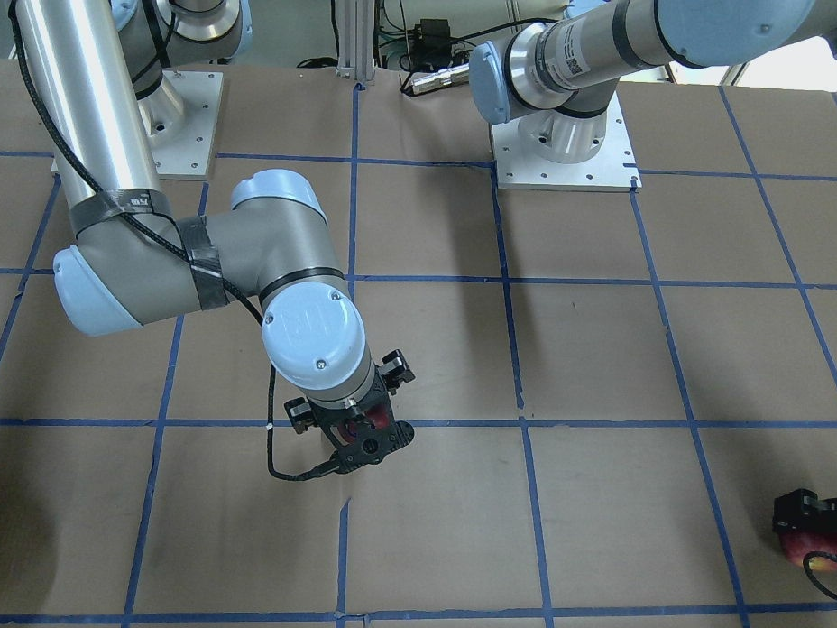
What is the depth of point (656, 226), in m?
1.044
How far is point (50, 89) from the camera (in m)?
0.508
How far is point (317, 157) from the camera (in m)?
1.090
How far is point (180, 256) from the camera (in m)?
0.502
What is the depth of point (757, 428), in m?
0.873
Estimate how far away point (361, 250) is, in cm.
99.7
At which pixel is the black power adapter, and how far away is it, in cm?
(431, 42), 223.4 cm
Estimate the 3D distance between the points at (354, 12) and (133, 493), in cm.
84.4
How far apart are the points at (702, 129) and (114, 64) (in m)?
1.040
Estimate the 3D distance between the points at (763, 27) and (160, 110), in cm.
87.4
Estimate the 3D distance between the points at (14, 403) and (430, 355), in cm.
56.8
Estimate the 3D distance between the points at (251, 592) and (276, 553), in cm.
5.1
